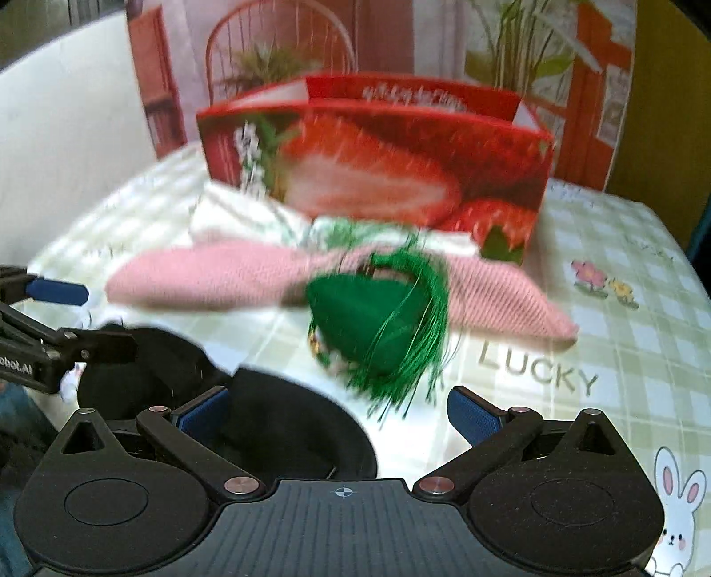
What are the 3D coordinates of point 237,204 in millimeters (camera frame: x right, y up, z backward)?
(-88, 90, -270)

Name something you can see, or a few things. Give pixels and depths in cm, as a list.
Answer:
- knit [213, 278]: 24.5 cm

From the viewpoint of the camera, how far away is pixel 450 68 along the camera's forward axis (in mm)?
447

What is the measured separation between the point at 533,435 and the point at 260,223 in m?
0.250

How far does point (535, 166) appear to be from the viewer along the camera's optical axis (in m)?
0.182

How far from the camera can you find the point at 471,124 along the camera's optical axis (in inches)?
7.21

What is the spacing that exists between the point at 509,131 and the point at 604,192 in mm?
476

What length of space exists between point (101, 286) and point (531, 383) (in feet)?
1.314

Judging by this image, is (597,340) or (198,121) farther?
(198,121)

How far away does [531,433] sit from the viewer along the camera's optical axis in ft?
0.239

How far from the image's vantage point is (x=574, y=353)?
0.201m

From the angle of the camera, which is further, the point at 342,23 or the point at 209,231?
the point at 342,23

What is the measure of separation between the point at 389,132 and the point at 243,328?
7.07 inches

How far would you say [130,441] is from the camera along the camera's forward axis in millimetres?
73

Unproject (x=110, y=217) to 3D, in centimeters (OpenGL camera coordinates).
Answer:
(-33.9, 13.5, -39.5)

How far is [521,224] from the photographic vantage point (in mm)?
218

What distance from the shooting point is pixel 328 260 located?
0.235 metres

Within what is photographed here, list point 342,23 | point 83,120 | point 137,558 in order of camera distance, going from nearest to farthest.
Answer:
point 137,558 → point 342,23 → point 83,120
